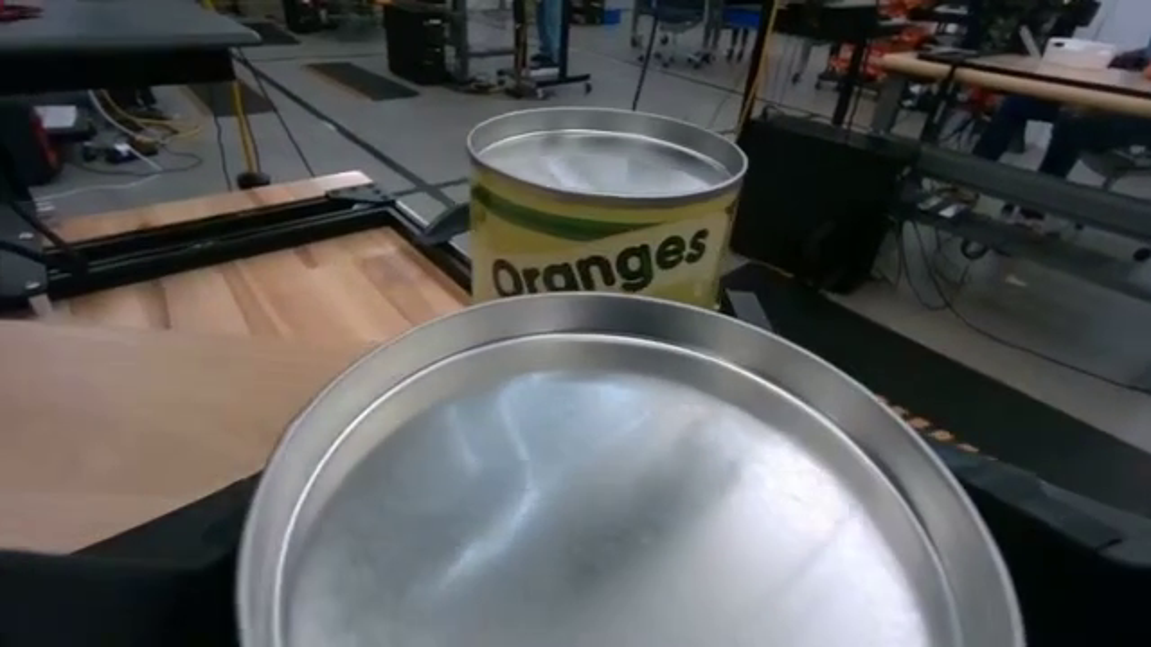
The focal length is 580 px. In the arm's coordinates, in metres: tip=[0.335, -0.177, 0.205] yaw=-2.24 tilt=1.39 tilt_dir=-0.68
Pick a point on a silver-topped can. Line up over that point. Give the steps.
Silver-topped can: at (621, 486)
Spot straight below the gripper: (627, 425)
Error right in the image ≈ -0.004 m
Error up in the image ≈ -0.026 m
Image right, in the arm's axes = (cos(yaw), sin(yaw)) = (cos(-2.24), sin(-2.24)) = (-0.620, -0.784)
Image up, in the arm's axes = (-sin(yaw), cos(yaw)) = (0.784, -0.620)
Move = error right · image right + error up · image up = -0.004 · (-0.620, -0.784) + (-0.026) · (0.784, -0.620) = (-0.018, 0.019) m
New position = tip + move = (0.335, -0.177) + (-0.018, 0.019) = (0.317, -0.158) m
Length of the move = √((-0.018)² + 0.019²) = 0.026 m
Lined up before moving (within 0.02 m)? 0.026 ≥ 0.02, so no
